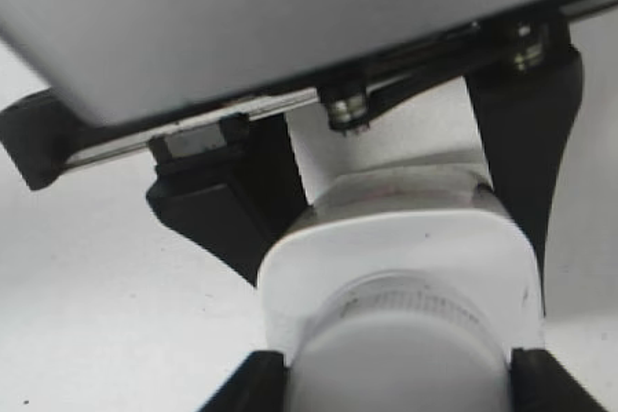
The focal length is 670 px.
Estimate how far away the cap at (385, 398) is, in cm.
10.6
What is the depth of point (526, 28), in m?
0.135
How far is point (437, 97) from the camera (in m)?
0.218
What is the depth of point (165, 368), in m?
0.243
